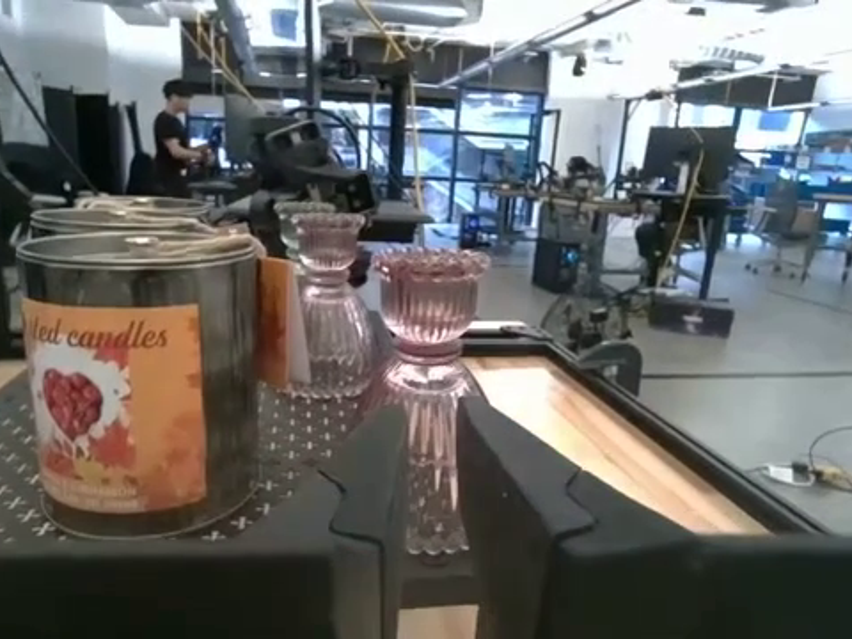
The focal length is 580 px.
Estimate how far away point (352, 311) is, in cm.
32.8
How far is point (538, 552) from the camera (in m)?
0.062
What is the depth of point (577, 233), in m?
5.070
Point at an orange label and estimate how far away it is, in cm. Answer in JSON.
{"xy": [114, 371], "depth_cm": 17.8}
